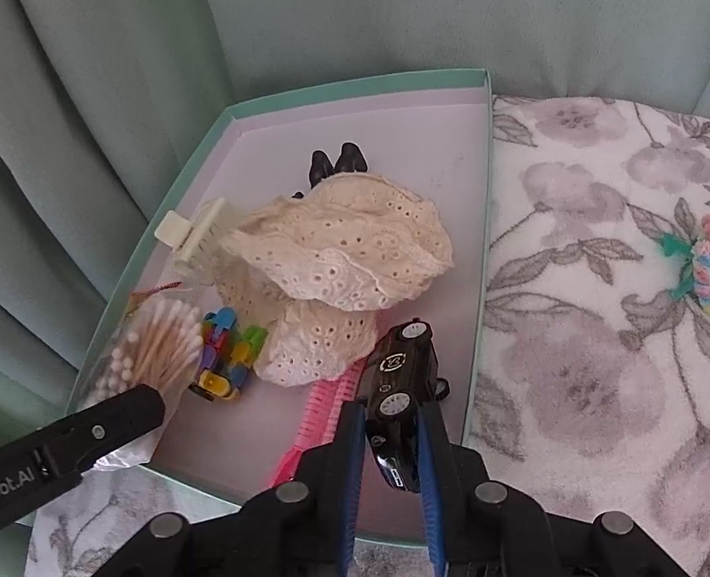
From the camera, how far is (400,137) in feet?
0.926

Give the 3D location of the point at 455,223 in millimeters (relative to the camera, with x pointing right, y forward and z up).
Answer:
(55, 224, 37)

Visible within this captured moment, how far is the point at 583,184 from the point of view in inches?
8.49

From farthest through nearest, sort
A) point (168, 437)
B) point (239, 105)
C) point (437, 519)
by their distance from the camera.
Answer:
point (239, 105) > point (168, 437) > point (437, 519)

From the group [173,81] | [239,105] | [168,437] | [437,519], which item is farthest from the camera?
[239,105]

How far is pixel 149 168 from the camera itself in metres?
0.292

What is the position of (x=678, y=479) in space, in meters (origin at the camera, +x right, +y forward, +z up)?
(0.134, 0.119, -0.079)

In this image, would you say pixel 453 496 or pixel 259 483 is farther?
pixel 259 483

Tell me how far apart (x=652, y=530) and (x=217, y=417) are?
215 millimetres

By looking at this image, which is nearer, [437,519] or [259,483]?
[437,519]

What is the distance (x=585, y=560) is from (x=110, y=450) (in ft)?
0.494

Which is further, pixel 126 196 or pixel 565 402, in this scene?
pixel 126 196

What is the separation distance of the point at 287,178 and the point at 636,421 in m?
0.267

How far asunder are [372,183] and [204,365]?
116 millimetres

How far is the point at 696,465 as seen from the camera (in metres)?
0.118

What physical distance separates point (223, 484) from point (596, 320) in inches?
7.86

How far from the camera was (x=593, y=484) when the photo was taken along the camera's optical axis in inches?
5.26

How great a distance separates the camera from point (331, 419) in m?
0.161

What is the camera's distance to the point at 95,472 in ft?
0.689

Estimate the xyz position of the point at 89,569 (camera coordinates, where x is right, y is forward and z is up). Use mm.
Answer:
(-170, 172, -170)

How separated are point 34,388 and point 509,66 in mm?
426

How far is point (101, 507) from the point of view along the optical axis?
194 millimetres

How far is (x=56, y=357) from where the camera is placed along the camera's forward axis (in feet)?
0.834
